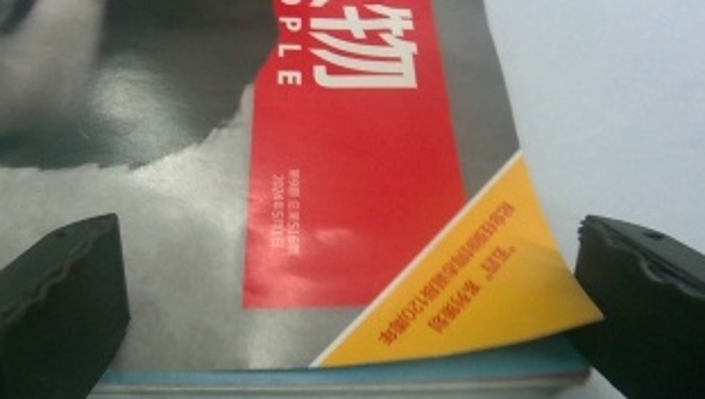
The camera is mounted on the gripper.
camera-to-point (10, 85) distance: 0.103 m
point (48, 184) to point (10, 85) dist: 0.030 m
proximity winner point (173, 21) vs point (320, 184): Point (320, 184)
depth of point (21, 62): 0.108 m
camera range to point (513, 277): 0.091 m
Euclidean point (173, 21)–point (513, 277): 0.099 m
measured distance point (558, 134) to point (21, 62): 0.134 m
